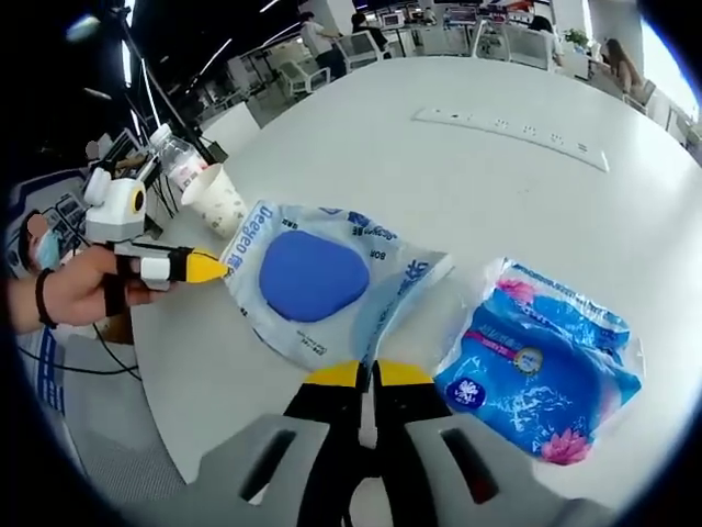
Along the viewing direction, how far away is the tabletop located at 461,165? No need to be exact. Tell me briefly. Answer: Maybe 22 cm.
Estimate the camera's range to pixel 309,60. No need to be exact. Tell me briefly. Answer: Depth: 234 cm.
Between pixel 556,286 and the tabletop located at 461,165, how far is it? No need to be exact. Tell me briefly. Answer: Roughly 15 cm.
